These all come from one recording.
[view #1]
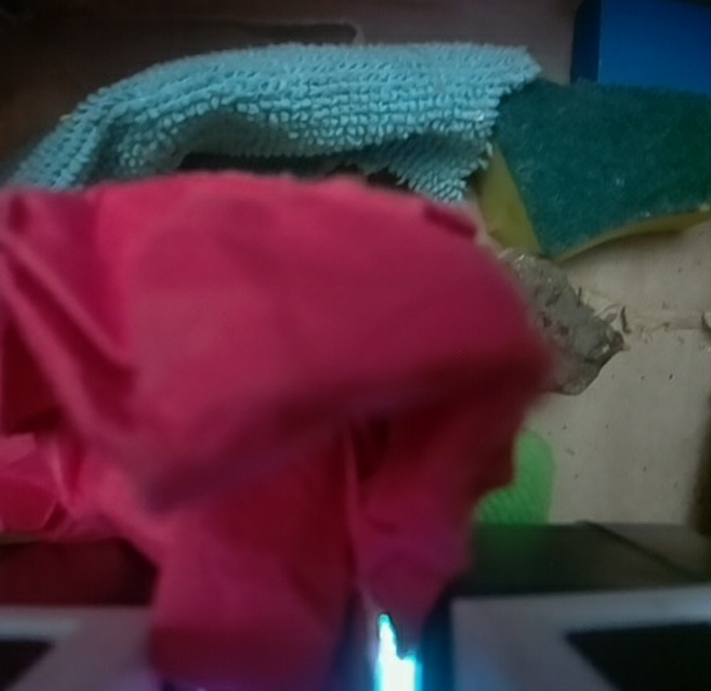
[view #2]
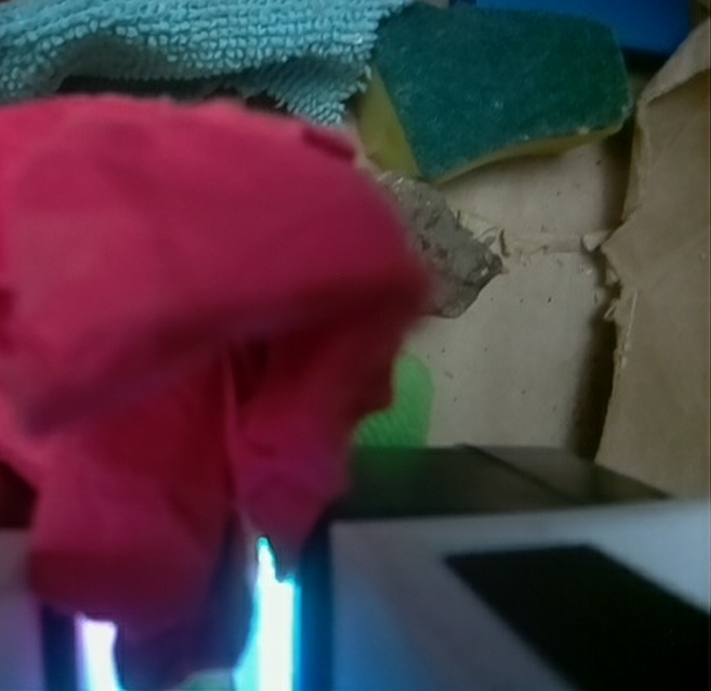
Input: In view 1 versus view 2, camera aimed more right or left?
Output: left
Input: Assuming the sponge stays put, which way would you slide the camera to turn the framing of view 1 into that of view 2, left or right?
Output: right
